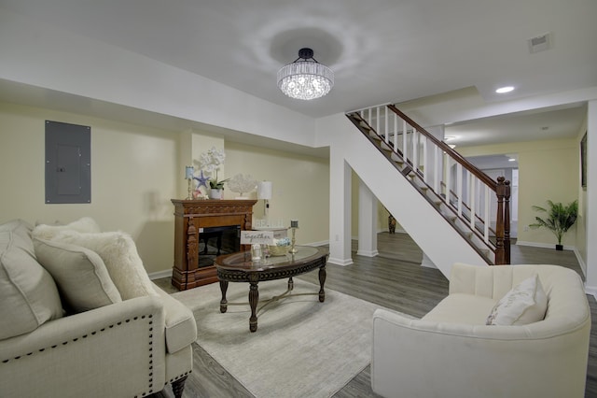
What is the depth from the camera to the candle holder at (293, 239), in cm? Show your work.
Edge pixels: (294, 227), (292, 254)
Actual size across the line of sight ~ 29.9 cm
Size in pixels = sqrt((294 - 292)**2 + (254 - 227)**2) = 27 px
Focal length ~ 270 px
Depth = focal length * actual size / size in pixels = 270 * 29.9 / 27 = 299.0 cm
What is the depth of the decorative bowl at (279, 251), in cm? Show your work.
Edge pixels: (268, 250), (289, 250)
Actual size across the line of sight ~ 22.1 cm
Size in pixels = 289 - 268 = 21 px
Depth = focal length * actual size / size in pixels = 270 * 22.1 / 21 = 284.1 cm
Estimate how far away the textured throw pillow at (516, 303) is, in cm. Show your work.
Edge pixels: (486, 323), (547, 295)
Actual size across the line of sight ~ 30.2 cm
Size in pixels = sqrt((547 - 486)**2 + (323 - 295)**2) = 67 px
Depth = focal length * actual size / size in pixels = 270 * 30.2 / 67 = 121.7 cm
